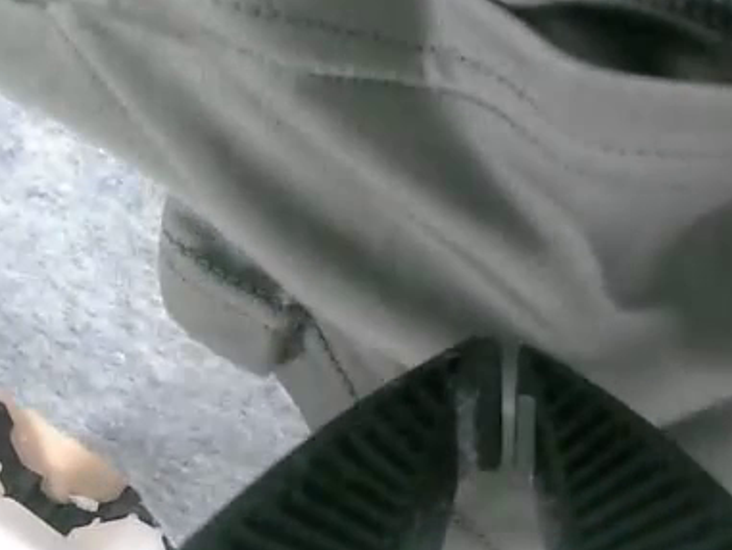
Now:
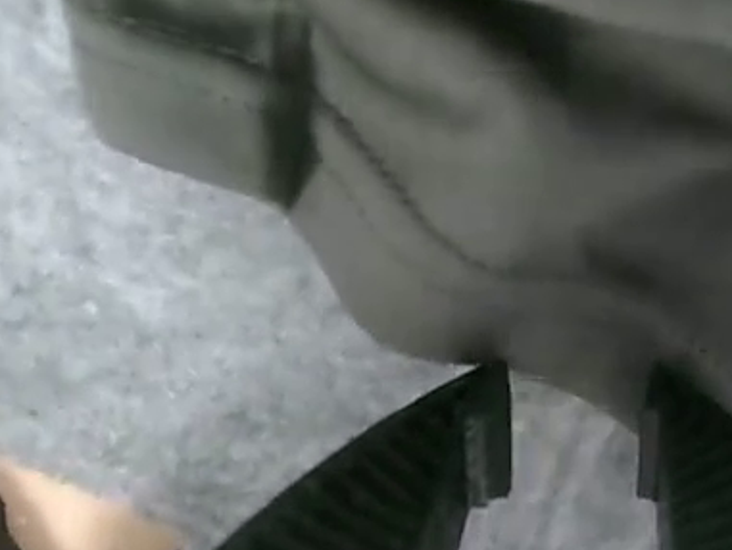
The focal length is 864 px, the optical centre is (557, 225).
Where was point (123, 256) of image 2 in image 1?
[154, 339]
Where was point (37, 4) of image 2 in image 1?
[140, 202]
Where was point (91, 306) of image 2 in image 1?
[121, 355]
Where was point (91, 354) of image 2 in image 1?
[112, 378]
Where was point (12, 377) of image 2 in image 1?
[50, 371]
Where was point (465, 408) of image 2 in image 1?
on the gripper
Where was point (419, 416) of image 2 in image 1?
on the gripper
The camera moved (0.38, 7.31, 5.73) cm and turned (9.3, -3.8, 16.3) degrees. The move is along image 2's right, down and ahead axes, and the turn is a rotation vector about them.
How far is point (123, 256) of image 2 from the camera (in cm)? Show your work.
In image 1: (154, 339)
Lens distortion: small
Corrected for the turn = (154, 339) rotated by (-9.3, 3.8, -16.3) degrees = (273, 584)
Shift in y = 584 - 256 = 328 px
Pixels from centre = 584 - 225 = 359 px
Depth = (focal length · move down - pixels from centre · move ahead) / shift = (864 · 7.31 - 359 · 5.73) / 328 = (6315.84 - 2057.07) / 328 = 4258.77 / 328 = 13.0 cm
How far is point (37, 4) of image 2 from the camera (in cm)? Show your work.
In image 1: (140, 202)
Lens distortion: small
Corrected for the turn = (140, 202) rotated by (-9.3, 3.8, -16.3) degrees = (230, 449)
Shift in y = 449 - 4 = 445 px
Pixels from centre = 449 - 225 = 224 px
Depth = (focal length · move down - pixels from centre · move ahead) / shift = (864 · 7.31 - 224 · 5.73) / 445 = (6315.84 - 1283.52) / 445 = 5032.32 / 445 = 11.3 cm
